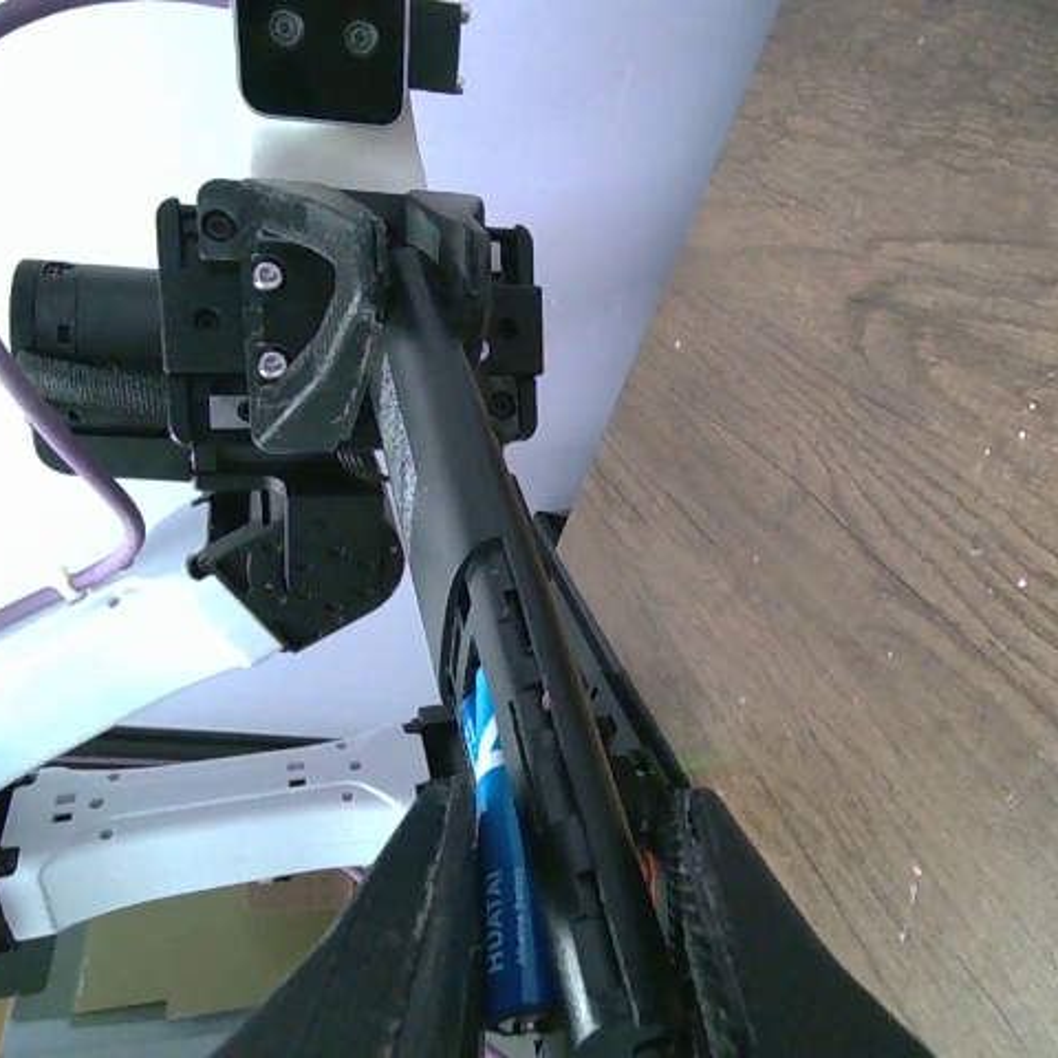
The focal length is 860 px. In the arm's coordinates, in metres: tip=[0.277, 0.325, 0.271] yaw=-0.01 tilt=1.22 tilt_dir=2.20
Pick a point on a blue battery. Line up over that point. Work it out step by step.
Blue battery: at (499, 909)
Spot straight below the gripper: (613, 839)
Error right in the image ~ 0.004 m
Error up in the image ~ -0.008 m
Image right, in the arm's axes = (cos(yaw), sin(yaw)) = (cos(-0.01), sin(-0.01)) = (1.000, -0.010)
Image up, in the arm's axes = (-sin(yaw), cos(yaw)) = (0.010, 1.000)
Move = error right * image right + error up * image up = 0.004 * (1.000, -0.010) + (-0.008) * (0.010, 1.000) = (0.004, -0.008) m
Target = tip + move = (0.277, 0.325) + (0.004, -0.008) = (0.281, 0.317) m
Distance to move = sqrt(0.004**2 + (-0.008)**2) = 0.009 m
Lined up already (within 0.02 m)? 0.009 < 0.02, so yes
